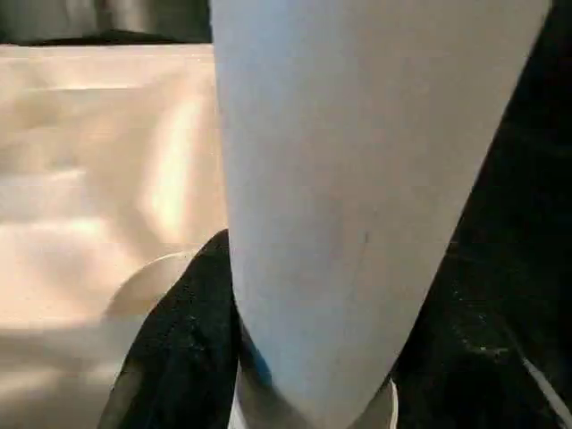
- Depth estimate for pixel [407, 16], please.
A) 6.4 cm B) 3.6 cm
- B) 3.6 cm
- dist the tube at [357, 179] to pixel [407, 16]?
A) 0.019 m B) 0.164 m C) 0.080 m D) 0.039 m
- A) 0.019 m
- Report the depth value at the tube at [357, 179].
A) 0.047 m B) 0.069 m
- A) 0.047 m
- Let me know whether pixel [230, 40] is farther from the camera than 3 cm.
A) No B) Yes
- B) Yes
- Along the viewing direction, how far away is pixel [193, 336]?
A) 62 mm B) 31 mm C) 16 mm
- A) 62 mm
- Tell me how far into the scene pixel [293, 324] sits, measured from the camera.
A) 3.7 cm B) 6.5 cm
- B) 6.5 cm
